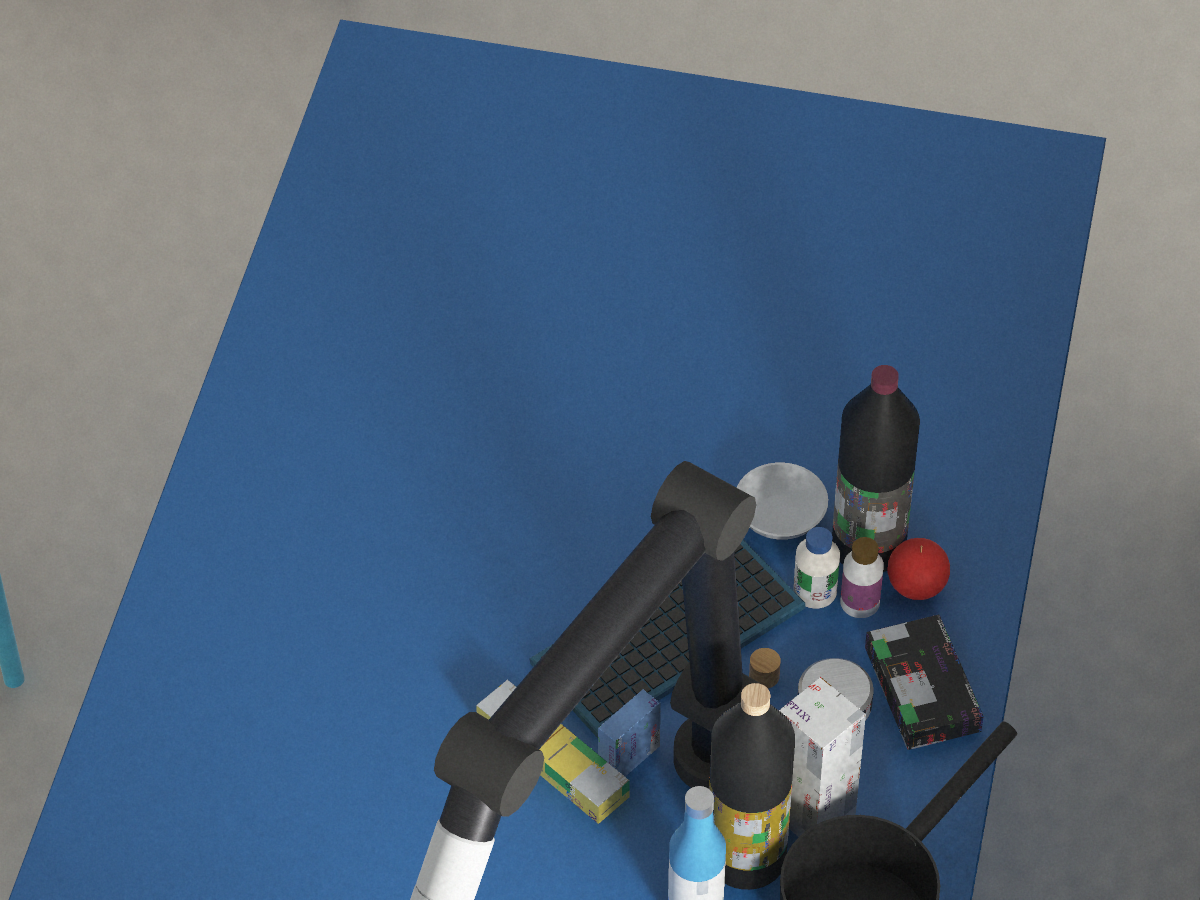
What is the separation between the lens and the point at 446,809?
10.947ft

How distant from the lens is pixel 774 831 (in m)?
3.708

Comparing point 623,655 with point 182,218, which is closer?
point 623,655

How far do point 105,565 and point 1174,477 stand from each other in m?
1.513

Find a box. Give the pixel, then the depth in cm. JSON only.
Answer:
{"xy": [824, 755], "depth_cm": 367.0}

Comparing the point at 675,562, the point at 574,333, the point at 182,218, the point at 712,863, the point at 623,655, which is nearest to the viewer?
the point at 675,562

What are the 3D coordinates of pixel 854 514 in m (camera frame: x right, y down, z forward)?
(0.292, 0.074, 3.974)

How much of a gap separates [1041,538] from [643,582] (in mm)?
1562

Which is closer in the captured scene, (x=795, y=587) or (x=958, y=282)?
(x=795, y=587)

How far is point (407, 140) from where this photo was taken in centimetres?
448.8

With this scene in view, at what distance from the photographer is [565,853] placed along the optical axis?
381.5 cm

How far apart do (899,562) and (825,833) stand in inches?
15.37

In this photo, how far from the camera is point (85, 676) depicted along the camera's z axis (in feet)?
15.457

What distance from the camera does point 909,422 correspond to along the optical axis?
3873 mm

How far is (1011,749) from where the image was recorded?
463.4 centimetres

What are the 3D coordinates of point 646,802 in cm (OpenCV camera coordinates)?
(5.2, 39.2, 385.6)

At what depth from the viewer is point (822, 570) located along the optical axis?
3.965 m

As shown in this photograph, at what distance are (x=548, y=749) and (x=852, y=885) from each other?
369mm
